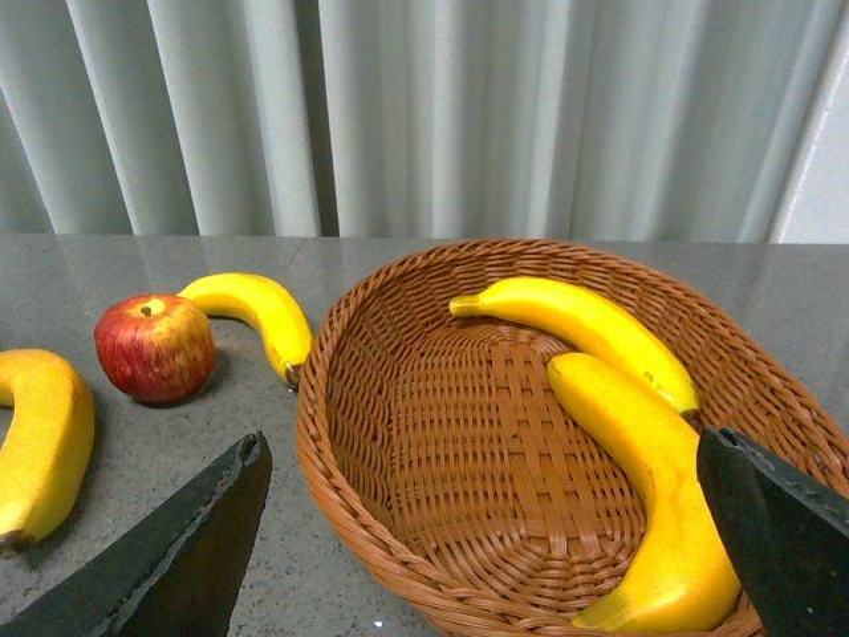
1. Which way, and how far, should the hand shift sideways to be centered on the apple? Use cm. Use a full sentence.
The left/right gap between the gripper fingers and the apple measures 17.9 centimeters to the left.
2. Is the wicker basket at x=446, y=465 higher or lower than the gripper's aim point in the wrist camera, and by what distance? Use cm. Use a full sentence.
According to the wrist camera, the wicker basket sits relative to the claw's center line at 14.8 centimeters down.
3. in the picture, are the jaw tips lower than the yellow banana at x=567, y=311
Yes.
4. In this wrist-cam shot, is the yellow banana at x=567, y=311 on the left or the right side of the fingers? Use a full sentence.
To reach the yellow banana at x=567, y=311, the hand has to go right.
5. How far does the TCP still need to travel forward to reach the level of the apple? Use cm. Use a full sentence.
In the gripper's forward direction, the gap from the tips to the apple measures 20.4 centimeters.
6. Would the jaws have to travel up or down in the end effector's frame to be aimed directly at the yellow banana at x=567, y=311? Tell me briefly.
Move down.
